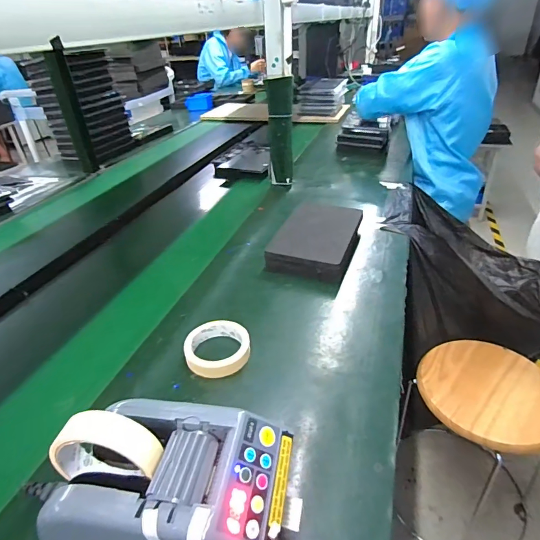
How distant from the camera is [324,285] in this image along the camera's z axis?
0.728 m

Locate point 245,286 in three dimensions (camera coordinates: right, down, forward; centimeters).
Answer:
(-4.9, 3.2, 74.5)

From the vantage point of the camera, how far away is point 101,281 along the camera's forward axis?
925mm

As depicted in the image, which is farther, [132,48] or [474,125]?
[132,48]

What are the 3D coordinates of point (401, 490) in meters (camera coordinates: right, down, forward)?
(0.382, 0.639, 1.106)

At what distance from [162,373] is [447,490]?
3.231ft

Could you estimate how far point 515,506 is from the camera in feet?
3.433

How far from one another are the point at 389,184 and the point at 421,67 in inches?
15.33

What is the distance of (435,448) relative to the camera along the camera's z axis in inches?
46.76

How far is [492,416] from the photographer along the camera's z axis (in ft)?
2.623

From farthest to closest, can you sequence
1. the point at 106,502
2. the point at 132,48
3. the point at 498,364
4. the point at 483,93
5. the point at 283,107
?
the point at 132,48 > the point at 483,93 > the point at 283,107 > the point at 498,364 > the point at 106,502

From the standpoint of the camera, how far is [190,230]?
3.176ft

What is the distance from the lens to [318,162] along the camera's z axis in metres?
1.340

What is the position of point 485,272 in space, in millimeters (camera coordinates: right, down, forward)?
(628, 8, 1110)

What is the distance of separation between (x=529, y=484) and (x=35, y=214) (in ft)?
5.267

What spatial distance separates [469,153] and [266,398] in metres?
1.186

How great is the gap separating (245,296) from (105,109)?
1090 millimetres

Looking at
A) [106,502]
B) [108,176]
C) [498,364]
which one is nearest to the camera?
[106,502]

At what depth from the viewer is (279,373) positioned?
22.33 inches

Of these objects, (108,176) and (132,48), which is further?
(132,48)

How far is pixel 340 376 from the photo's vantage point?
0.553m

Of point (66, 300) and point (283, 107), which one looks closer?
point (66, 300)

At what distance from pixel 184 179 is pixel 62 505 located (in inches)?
42.15
